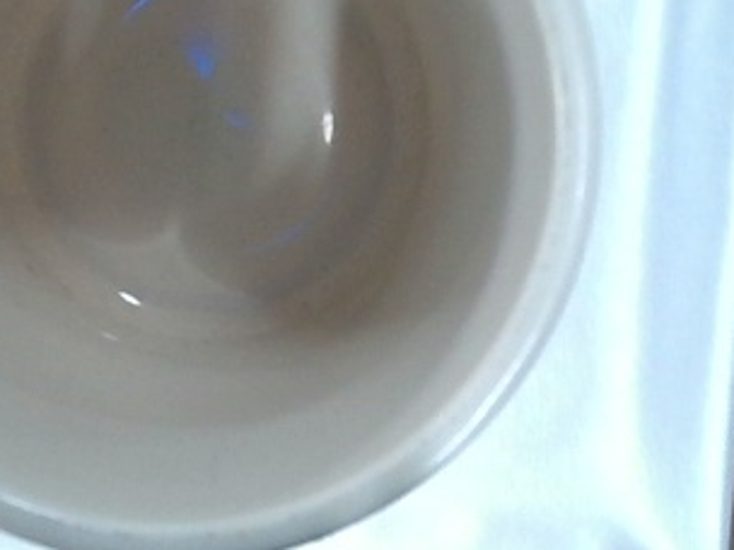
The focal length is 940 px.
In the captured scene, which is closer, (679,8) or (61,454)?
(61,454)

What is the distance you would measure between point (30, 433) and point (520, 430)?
25.3 cm

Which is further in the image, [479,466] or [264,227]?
[479,466]

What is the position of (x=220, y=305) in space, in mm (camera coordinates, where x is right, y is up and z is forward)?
(-30, -6, 192)

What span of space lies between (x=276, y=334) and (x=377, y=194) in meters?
0.035

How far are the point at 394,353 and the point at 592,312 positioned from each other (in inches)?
9.11

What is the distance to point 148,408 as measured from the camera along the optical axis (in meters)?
0.145

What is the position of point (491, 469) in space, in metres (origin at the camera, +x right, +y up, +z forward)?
(0.044, -0.070, 0.354)

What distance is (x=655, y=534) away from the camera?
369 millimetres

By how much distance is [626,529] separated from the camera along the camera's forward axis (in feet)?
1.203

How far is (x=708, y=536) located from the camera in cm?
37.4

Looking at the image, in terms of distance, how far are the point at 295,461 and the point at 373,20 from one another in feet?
0.290

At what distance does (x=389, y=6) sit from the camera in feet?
0.528

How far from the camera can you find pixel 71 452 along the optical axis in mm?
125

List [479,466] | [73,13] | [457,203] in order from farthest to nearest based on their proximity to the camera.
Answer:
[479,466], [73,13], [457,203]

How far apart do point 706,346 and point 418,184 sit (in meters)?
0.228

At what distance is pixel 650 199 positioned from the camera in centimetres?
35.7

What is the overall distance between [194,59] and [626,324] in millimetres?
226

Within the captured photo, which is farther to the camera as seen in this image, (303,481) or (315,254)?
(315,254)

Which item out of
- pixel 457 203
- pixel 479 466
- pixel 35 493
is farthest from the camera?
pixel 479 466

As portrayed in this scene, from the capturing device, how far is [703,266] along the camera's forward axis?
36.4 centimetres

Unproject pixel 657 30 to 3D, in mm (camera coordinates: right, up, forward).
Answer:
(105, 90, 352)

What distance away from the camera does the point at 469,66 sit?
12.7 cm
